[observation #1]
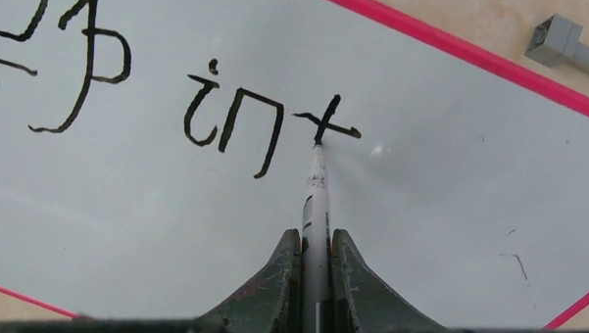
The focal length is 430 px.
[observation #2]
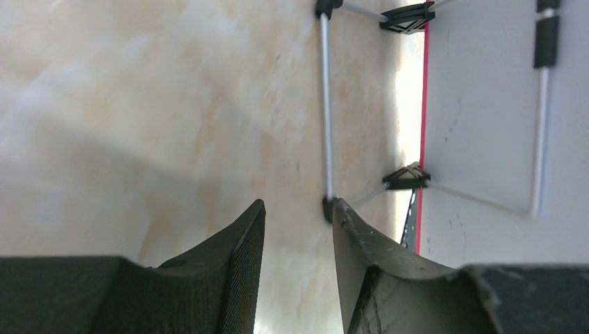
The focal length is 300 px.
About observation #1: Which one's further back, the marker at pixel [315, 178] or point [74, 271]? My answer is point [74, 271].
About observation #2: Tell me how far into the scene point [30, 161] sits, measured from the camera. Roughly 8.7cm.
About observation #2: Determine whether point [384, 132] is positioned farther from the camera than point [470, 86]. yes
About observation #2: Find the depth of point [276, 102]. 16.6cm or so.
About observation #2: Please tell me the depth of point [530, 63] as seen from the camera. Approximately 17.5cm.
